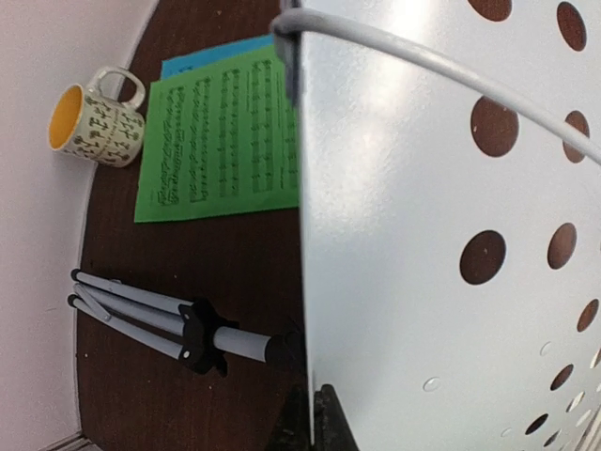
I need to know which is nearer the camera, the point at (223, 216) or the point at (427, 48). Answer in a sentence. Looking at the point at (223, 216) and the point at (427, 48), the camera sits closer to the point at (427, 48).
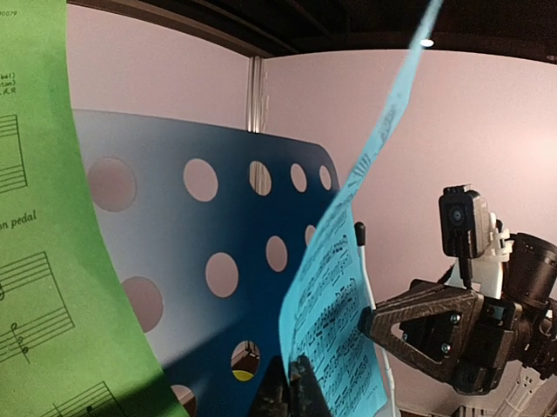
I need to know which is nearer the camera, the point at (259, 14) or the point at (230, 99). Answer in a sentence. Looking at the point at (259, 14) and the point at (230, 99), the camera sits closer to the point at (230, 99).
